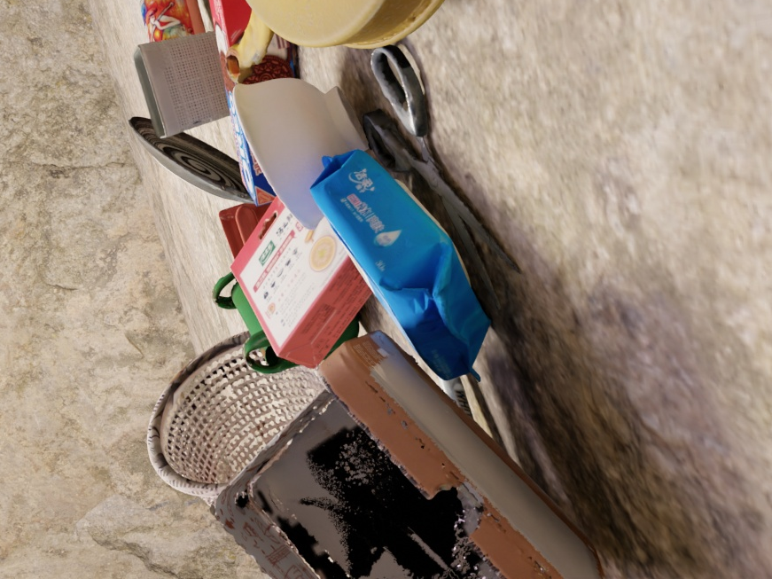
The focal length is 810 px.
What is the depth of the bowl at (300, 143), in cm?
58.2
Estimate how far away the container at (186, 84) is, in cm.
81.6
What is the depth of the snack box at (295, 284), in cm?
66.9
